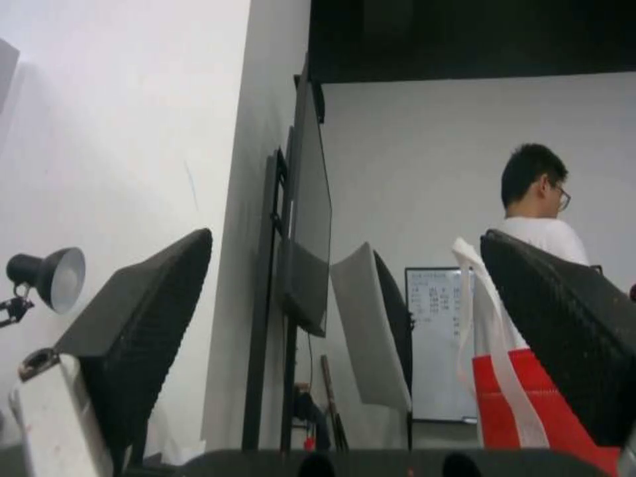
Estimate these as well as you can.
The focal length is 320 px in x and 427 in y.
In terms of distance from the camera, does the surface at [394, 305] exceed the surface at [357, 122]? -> no
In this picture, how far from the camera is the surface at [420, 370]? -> about 2.50 m
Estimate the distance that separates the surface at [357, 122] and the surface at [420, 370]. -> about 2.07 m
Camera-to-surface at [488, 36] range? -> about 3.46 m
